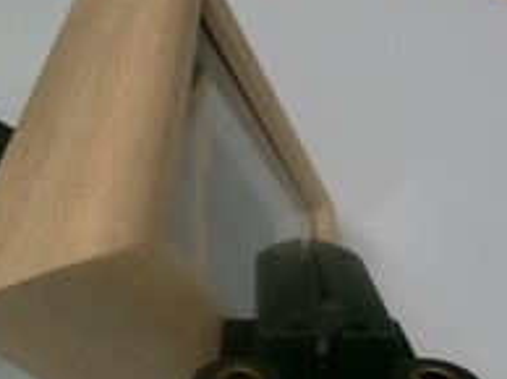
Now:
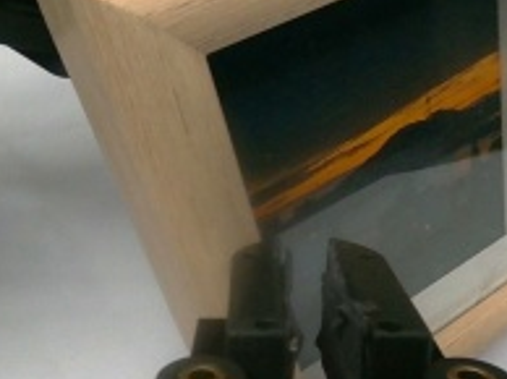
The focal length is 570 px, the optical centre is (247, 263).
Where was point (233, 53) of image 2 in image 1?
moved
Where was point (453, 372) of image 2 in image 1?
on the gripper
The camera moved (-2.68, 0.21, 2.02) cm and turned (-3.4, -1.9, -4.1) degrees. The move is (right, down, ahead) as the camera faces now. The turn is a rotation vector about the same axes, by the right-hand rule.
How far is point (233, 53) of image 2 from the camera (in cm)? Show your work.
Match in image 1: it moved, so can't triangulate
Estimated depth ~ 9.2 cm
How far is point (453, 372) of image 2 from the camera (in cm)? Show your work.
Match in image 1: it moves with the camera, so can't triangulate
Estimated depth ~ 7.1 cm
